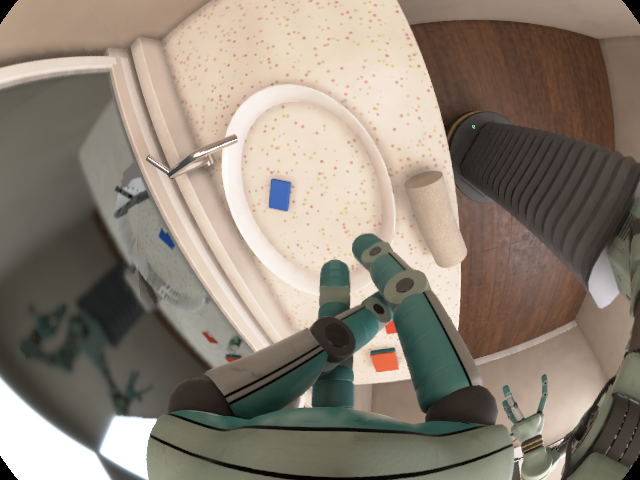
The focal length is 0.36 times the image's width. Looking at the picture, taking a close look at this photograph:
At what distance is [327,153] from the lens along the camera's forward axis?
0.563 m

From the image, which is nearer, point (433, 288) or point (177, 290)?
point (177, 290)

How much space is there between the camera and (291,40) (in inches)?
16.72

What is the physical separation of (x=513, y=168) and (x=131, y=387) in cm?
132.1

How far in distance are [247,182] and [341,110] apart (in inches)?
13.17

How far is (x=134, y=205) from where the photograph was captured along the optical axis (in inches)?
17.43

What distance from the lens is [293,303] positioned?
2.766ft

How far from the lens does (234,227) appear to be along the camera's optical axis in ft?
2.344

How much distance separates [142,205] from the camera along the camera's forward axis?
0.467 m

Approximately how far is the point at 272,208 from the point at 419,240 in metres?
0.436

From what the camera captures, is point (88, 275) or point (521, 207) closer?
point (88, 275)

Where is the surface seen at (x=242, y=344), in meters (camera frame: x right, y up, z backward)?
(-0.265, -0.357, -0.710)

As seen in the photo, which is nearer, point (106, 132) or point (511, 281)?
point (106, 132)

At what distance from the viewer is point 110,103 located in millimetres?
357

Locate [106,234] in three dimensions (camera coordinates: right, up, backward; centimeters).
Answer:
(-46.8, 1.2, -35.8)

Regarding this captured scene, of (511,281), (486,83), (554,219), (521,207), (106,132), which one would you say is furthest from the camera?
(511,281)

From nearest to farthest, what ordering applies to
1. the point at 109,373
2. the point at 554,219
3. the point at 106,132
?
1. the point at 109,373
2. the point at 106,132
3. the point at 554,219

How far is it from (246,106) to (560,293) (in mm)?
3214

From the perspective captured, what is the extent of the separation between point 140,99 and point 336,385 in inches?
30.95

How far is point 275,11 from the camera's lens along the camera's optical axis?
0.382 metres

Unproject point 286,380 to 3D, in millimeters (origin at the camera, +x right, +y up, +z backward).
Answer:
(-9, -38, -55)

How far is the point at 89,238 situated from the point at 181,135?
0.379 meters

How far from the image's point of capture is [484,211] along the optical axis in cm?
139.1
